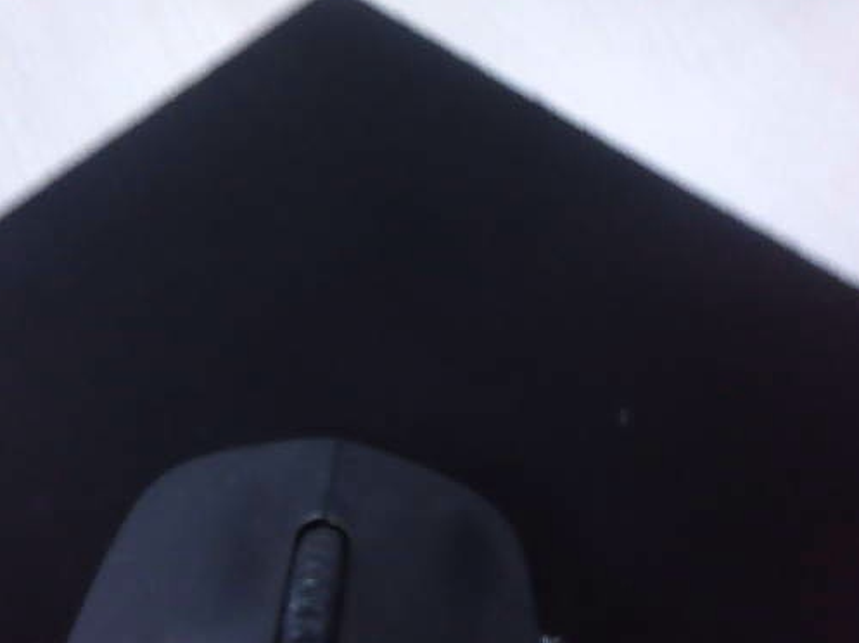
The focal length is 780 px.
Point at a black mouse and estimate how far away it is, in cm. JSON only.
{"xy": [308, 623], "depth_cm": 8.7}
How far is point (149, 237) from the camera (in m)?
0.165
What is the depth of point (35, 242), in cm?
16.8
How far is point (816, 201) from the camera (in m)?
0.156
